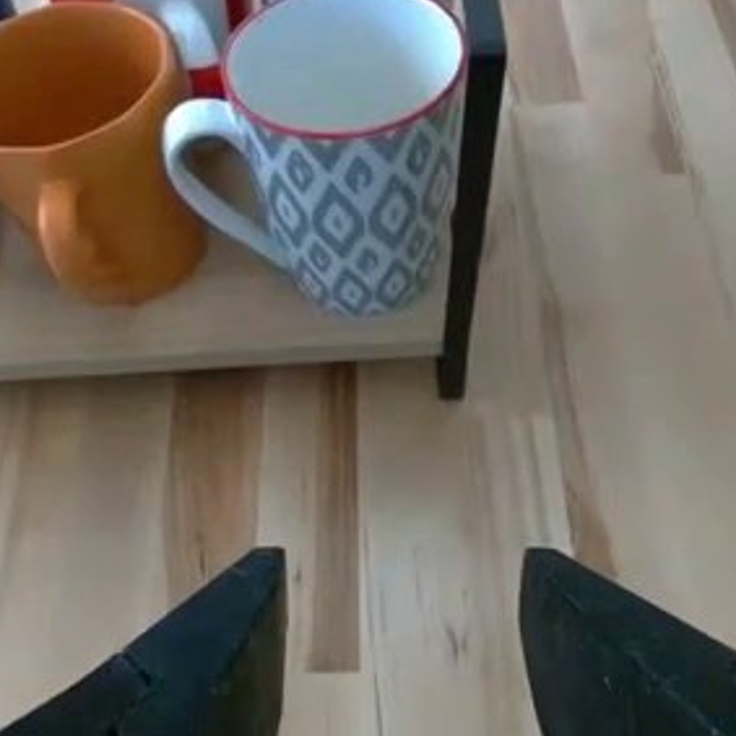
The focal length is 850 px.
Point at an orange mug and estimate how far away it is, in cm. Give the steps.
Location: (68, 81)
Opposite edges: (9, 207), (188, 88)
Apparent size = √((188 − 9)² + (207 − 88)²) = 215 px
Real size ≈ 8.3 cm
Depth = focal length × real size ÷ apparent size = 850 × 8.3 ÷ 215 = 32.8 cm
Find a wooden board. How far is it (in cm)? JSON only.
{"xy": [237, 318], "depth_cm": 37.4}
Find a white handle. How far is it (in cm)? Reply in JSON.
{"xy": [204, 120], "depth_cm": 29.6}
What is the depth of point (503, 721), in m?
0.32
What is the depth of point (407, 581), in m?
0.35
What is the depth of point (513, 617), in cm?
33.8
